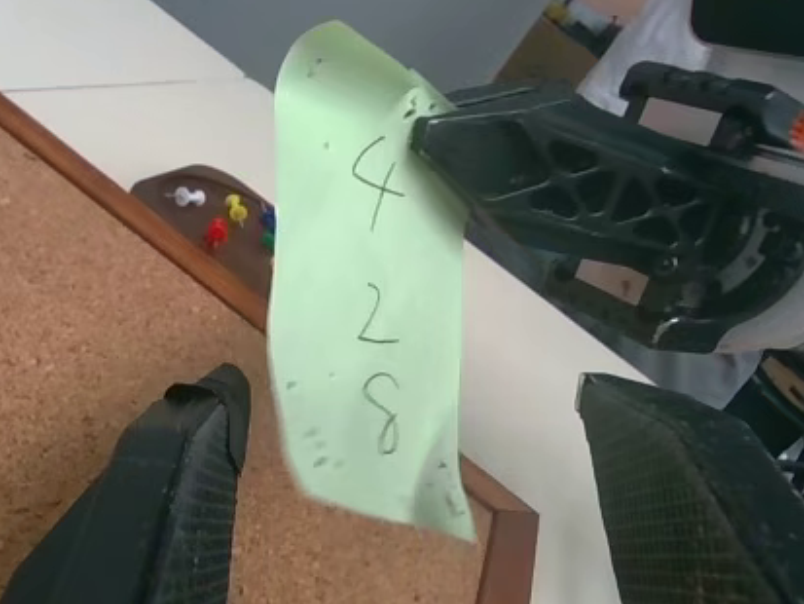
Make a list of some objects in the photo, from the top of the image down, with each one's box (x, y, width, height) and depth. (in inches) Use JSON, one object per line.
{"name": "brown tray", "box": [130, 166, 143, 134], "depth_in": 12.6}
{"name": "red push pin", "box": [204, 216, 26, 35], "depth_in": 12.2}

